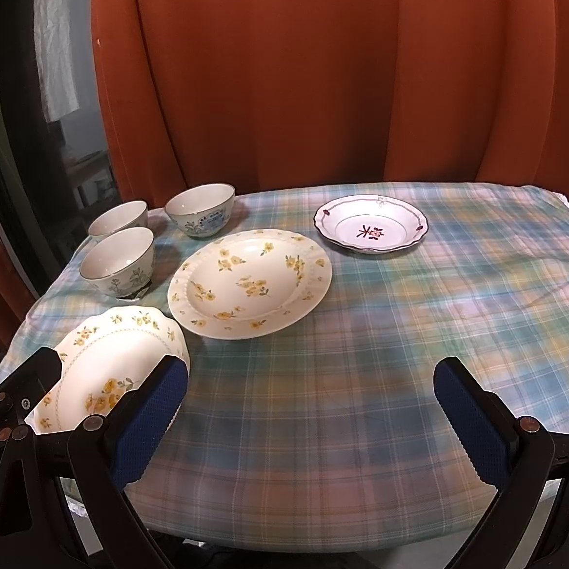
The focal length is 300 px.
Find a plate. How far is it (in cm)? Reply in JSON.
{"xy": [247, 284], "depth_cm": 38.9}
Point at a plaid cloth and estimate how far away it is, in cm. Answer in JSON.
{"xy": [312, 436], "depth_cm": 23.5}
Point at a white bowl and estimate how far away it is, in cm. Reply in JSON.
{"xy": [207, 215], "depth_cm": 43.8}
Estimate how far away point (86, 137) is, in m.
1.09
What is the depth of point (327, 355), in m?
0.30
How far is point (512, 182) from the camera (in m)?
0.59
